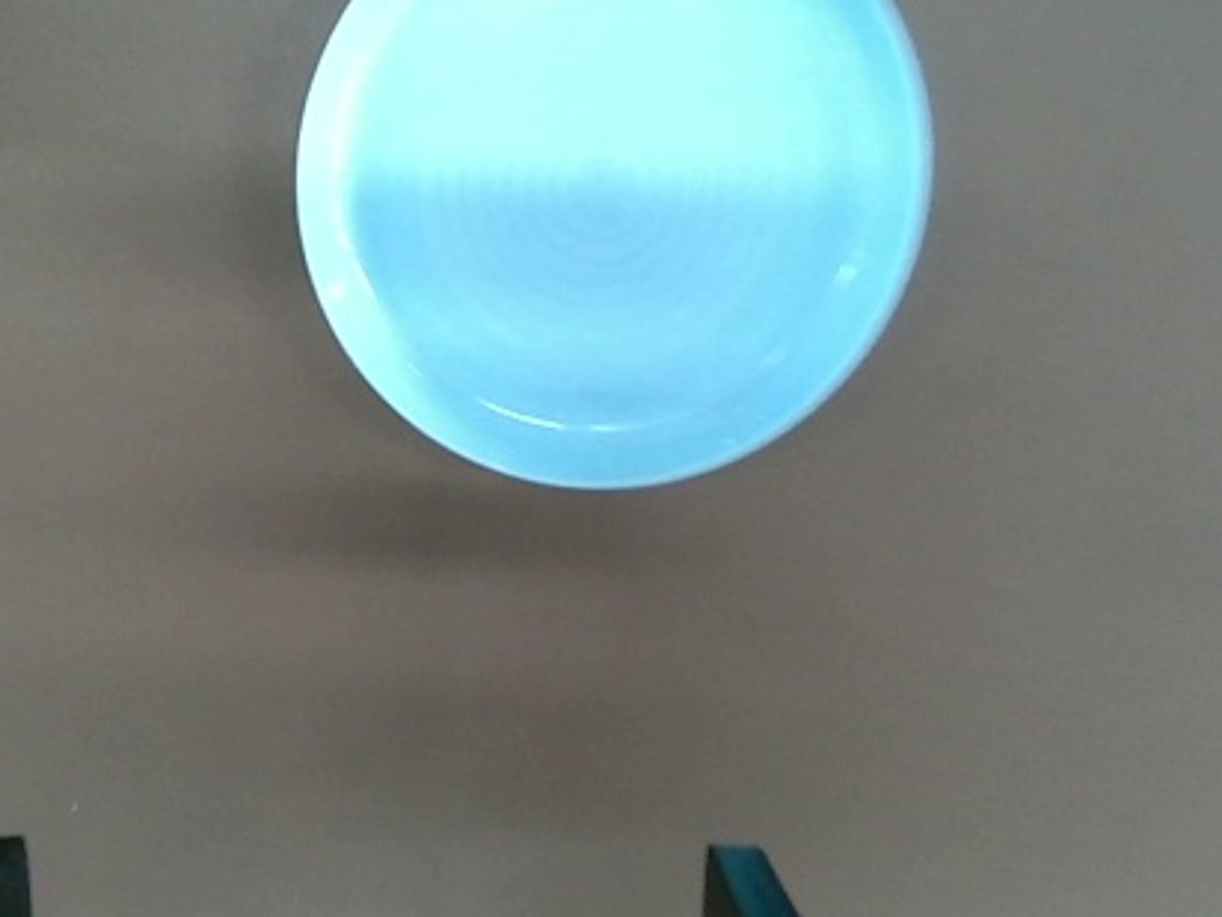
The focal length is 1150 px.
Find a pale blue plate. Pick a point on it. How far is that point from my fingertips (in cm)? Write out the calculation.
Where the fingertips would meet: at (379, 873), depth ≈ 16.4 cm
Pale blue plate: at (612, 173), depth ≈ 35.0 cm
Forward = object depth - fingertip depth = 35.0 - 16.4 = 18.6 cm
Right of the fingertips ≈ 5.9 cm
Down from the fingertips ≈ -14.6 cm
Total distance = √(forward² + right² + down²) = √(18.6² + 5.9² + (-14.6)²) = 24.4 cm
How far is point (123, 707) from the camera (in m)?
0.429
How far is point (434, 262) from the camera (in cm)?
36.2
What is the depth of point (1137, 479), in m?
0.380
